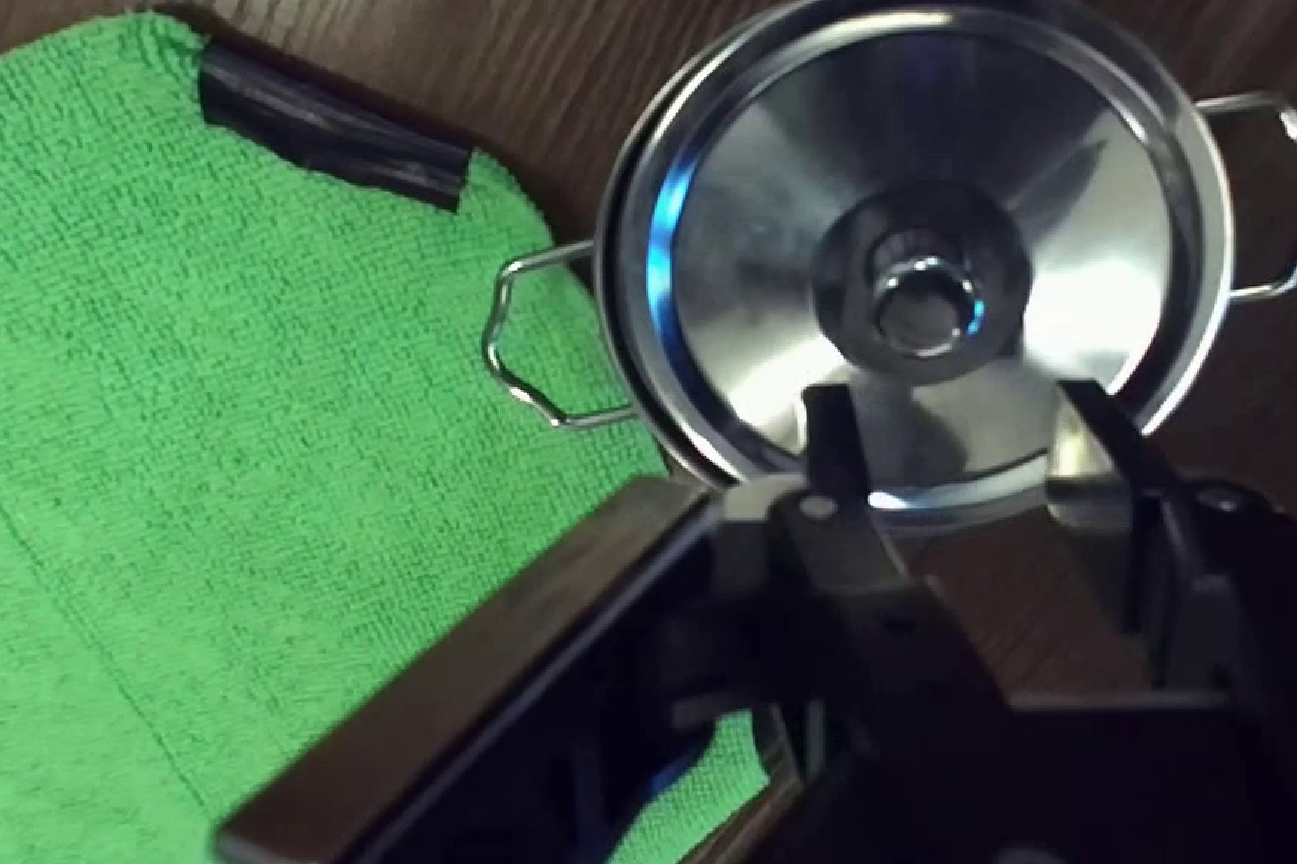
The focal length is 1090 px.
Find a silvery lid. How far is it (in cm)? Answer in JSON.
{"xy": [763, 246], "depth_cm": 17.9}
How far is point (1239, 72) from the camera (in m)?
0.191
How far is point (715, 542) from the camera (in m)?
0.122
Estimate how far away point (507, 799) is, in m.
0.091
